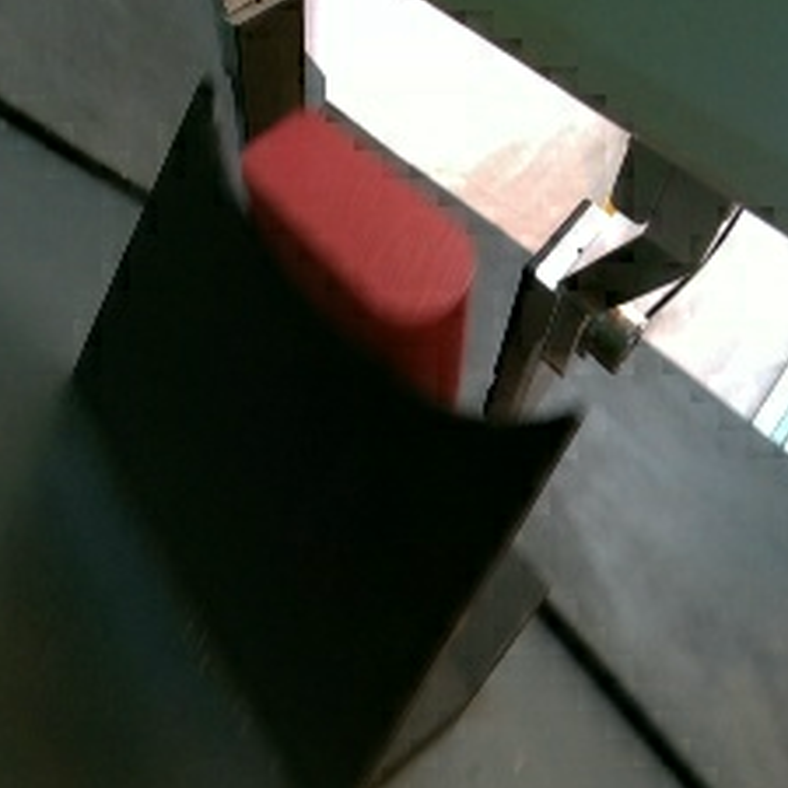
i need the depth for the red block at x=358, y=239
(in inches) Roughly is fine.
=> Close to 5in.
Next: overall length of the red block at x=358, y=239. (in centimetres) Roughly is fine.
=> About 6cm, I think.
